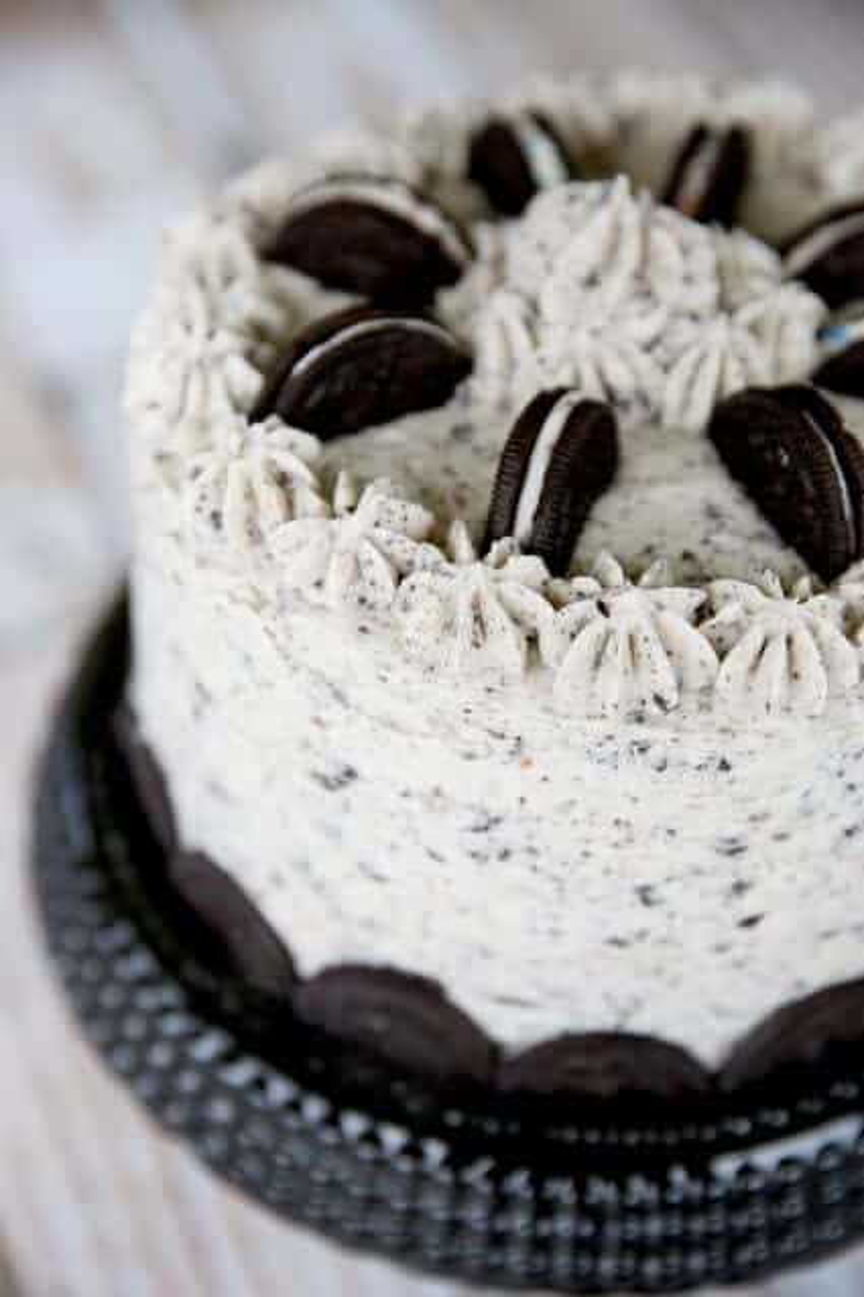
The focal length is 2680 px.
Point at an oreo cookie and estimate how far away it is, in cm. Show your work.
Pixel: (364, 373)
Opposite edges: (261, 397), (462, 348)
Span in pixels = sqrt((462 - 261)^2 + (397 - 348)^2) = 207 px
Actual span: about 4.3 cm
Depth = focal length * actual span / span in pixels = 2680 * 4.3 / 207 = 55.7 cm
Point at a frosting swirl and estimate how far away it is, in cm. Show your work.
Pixel: (633, 307)
Opposite edges: (446, 299), (816, 332)
Span in pixels = sqrt((816 - 446)^2 + (332 - 299)^2) = 371 px
Actual span: about 7.9 cm
Depth = focal length * actual span / span in pixels = 2680 * 7.9 / 371 = 57.1 cm
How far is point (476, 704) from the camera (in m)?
0.52
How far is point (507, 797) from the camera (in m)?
0.53
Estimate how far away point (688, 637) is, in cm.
51.2
